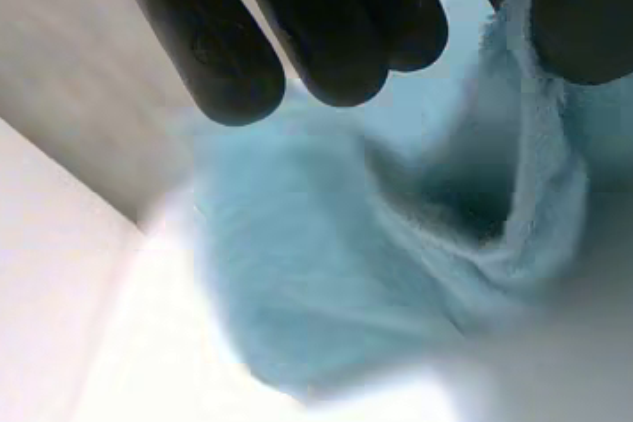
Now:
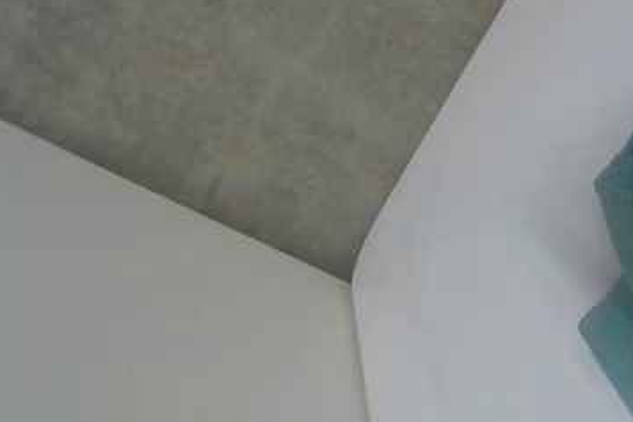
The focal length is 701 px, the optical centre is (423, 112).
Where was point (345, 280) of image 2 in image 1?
[132, 221]
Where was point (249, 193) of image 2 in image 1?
[73, 130]
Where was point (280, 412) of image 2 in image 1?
[29, 312]
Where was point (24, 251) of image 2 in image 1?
out of view
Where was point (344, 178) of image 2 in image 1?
[161, 140]
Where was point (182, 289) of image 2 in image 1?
out of view
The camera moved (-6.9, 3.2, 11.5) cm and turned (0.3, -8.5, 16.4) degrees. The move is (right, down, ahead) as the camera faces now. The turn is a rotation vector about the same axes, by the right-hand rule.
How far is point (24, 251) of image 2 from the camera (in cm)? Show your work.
Same point in image 1: out of view, so can't triangulate
Depth by eye ≈ 40.6 cm
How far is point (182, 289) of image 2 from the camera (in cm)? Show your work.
Same point in image 1: out of view, so can't triangulate
Depth by eye ≈ 46.0 cm
